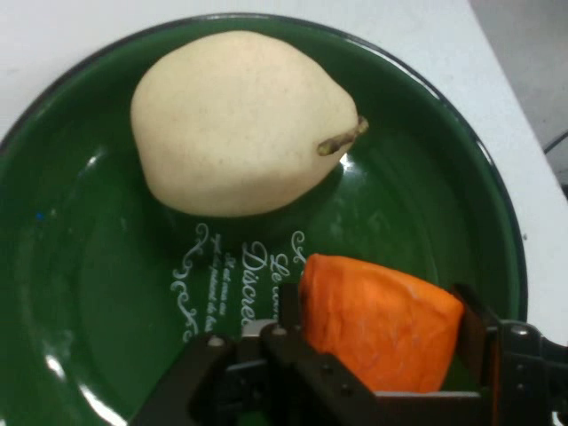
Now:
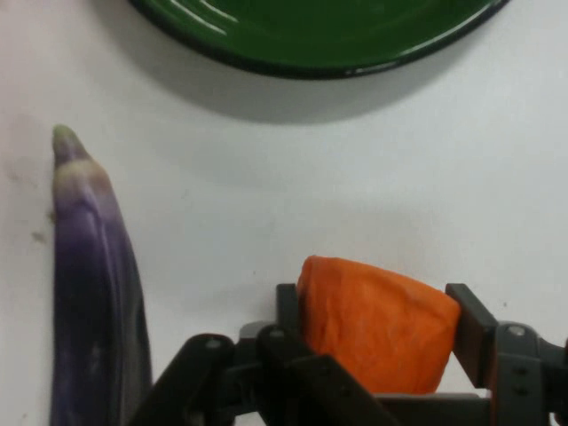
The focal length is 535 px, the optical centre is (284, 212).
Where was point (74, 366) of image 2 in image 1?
out of view
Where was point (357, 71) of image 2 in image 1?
out of view
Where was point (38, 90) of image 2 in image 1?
out of view
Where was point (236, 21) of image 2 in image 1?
out of view
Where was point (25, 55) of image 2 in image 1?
out of view
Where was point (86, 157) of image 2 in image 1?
out of view
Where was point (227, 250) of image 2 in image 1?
out of view
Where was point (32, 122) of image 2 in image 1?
out of view
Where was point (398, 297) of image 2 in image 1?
moved
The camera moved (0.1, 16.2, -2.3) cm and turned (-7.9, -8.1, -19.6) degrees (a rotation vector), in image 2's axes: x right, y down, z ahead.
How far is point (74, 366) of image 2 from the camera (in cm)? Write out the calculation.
Match in image 1: out of view, so can't triangulate
Depth ≈ 21.6 cm
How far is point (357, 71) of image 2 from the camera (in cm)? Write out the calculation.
Match in image 1: out of view, so can't triangulate
Depth ≈ 23.2 cm
